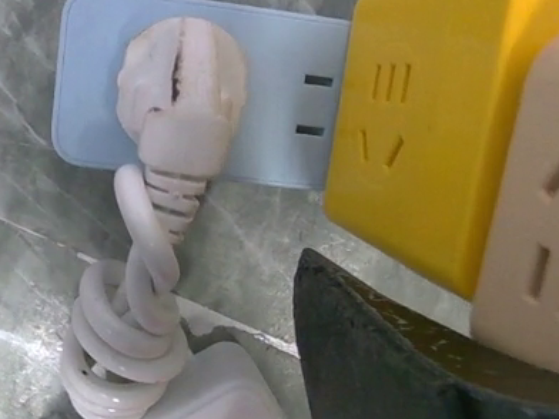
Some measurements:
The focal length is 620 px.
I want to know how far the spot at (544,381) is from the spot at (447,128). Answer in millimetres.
Just about 49 millimetres.
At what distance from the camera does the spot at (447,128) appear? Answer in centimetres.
Looks like 11.6 centimetres.
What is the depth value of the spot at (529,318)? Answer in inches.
The depth is 3.7 inches.
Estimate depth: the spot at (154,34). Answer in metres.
Estimated at 0.153 metres.
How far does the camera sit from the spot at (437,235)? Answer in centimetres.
I'd say 11.5 centimetres.
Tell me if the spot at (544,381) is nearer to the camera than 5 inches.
Yes.
